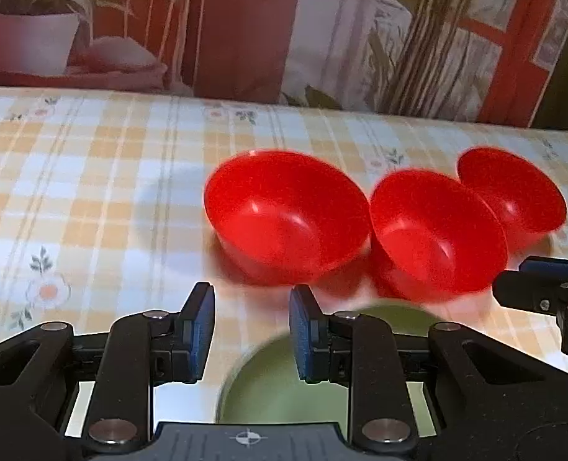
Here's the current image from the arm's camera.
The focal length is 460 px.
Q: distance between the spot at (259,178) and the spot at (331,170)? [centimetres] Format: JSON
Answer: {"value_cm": 5.2}
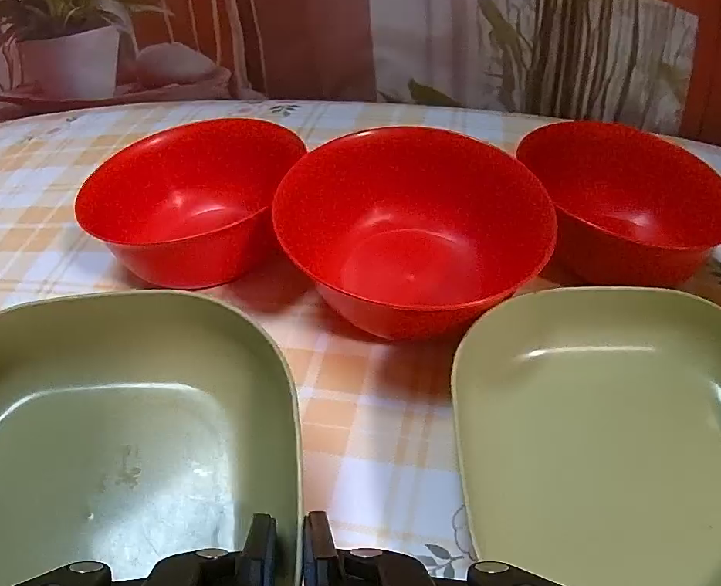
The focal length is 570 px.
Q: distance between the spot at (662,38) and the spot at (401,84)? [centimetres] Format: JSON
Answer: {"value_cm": 24.8}
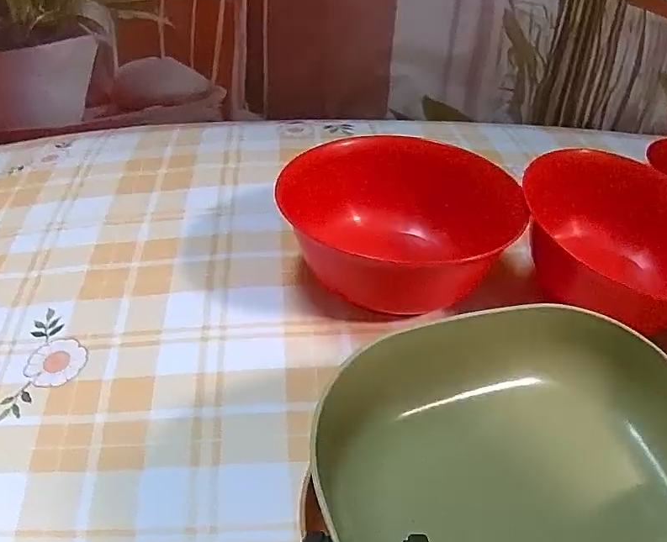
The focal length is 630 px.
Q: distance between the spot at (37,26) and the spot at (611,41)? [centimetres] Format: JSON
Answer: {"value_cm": 47.5}
